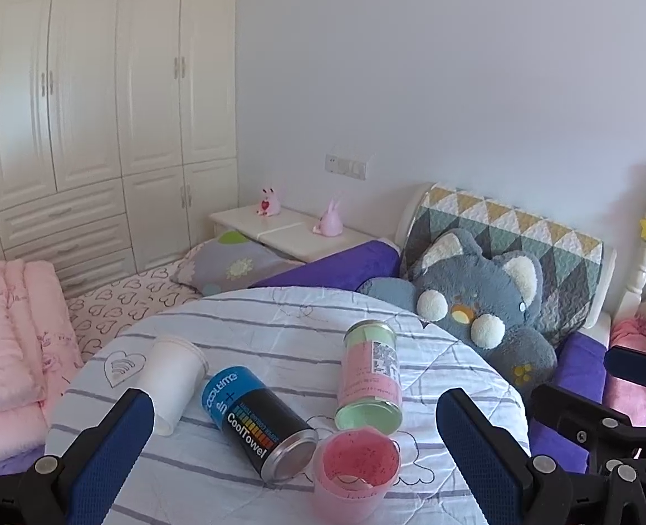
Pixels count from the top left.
What's the camera depth reading for the spot at column 422, row 158?
The depth at the spot at column 422, row 158 is 132 centimeters.
Please tell me the depth of the spot at column 78, row 122 as seen from the camera.
The spot at column 78, row 122 appears at a camera distance of 140 centimeters.
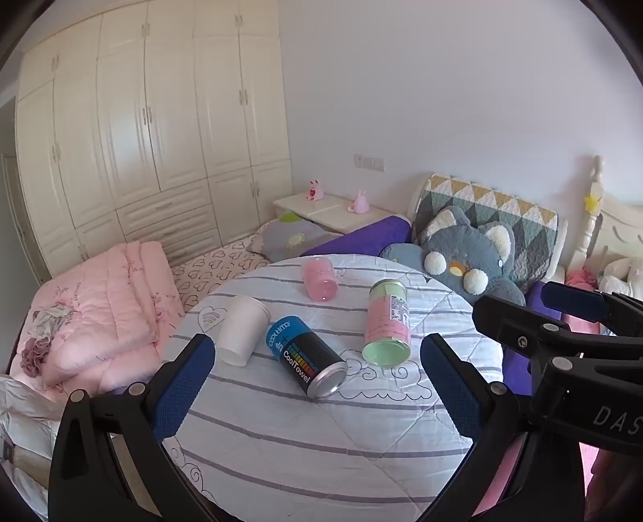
What's the camera depth reading for the spot at column 225, row 266?
The depth at the spot at column 225, row 266 is 145 centimeters.
Please tell me the depth of the spot at column 164, row 276 as seen from the camera.
The spot at column 164, row 276 appears at a camera distance of 102 centimeters.
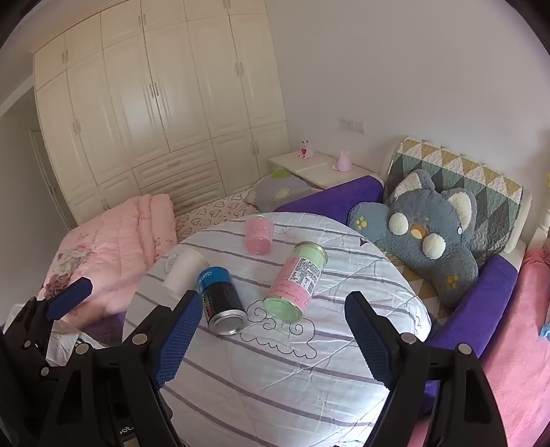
What's the camera depth reading for the spot at column 208, row 265?
The depth at the spot at column 208, row 265 is 44 centimeters.
Please tell me the depth of the spot at column 239, row 114 as seen from the camera.
The spot at column 239, row 114 appears at a camera distance of 193 centimeters.
